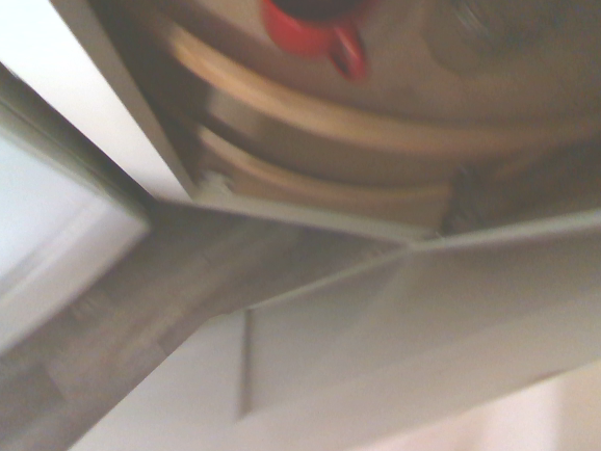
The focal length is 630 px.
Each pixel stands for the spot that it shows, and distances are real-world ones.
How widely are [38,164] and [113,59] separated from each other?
143 mm

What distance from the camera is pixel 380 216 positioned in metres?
0.84

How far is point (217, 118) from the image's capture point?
0.78 m

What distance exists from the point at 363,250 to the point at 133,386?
37.7 centimetres

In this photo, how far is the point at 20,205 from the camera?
46.9cm

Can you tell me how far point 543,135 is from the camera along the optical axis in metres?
0.48

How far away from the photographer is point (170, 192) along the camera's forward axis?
737mm

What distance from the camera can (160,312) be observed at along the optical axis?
2.932 ft

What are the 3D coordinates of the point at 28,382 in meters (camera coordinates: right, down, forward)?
(-0.373, 0.216, 0.872)

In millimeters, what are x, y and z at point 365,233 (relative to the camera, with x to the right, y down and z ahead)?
(88, 11, 848)

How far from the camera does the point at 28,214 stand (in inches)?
19.45

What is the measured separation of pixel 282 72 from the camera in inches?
18.87

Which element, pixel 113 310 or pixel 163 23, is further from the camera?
pixel 113 310

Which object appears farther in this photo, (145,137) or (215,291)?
(215,291)

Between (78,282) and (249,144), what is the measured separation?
0.26m

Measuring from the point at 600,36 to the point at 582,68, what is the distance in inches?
1.16

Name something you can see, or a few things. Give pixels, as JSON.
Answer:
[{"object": "red cup", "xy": [316, 16]}, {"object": "door panel", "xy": [436, 329]}]

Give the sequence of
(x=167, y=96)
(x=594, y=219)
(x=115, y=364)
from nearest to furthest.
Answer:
1. (x=594, y=219)
2. (x=167, y=96)
3. (x=115, y=364)
